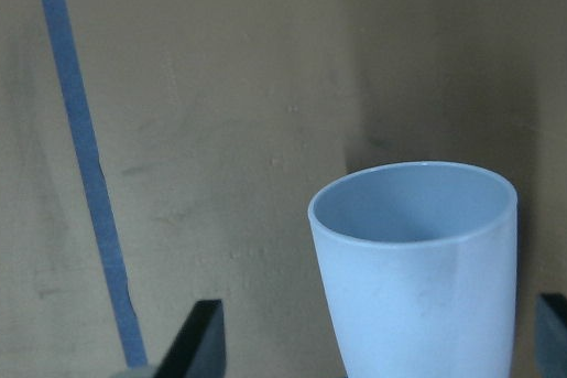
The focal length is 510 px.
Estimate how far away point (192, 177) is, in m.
0.233
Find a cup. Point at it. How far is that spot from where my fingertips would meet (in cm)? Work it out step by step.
Where the fingertips would meet: pixel (376, 308), depth ~ 16.0 cm
Cup: pixel (418, 277), depth ~ 16.7 cm
Ahead = object depth - fingertip depth = 16.7 - 16.0 = 0.7 cm
Right of the fingertips ~ 1.4 cm
Down from the fingertips ~ -0.8 cm
Straight-line distance = sqrt(ahead**2 + right**2 + down**2) = sqrt(0.7**2 + 1.4**2 + (-0.8)**2) = 1.8 cm
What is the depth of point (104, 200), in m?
0.233
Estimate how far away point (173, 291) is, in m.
0.241
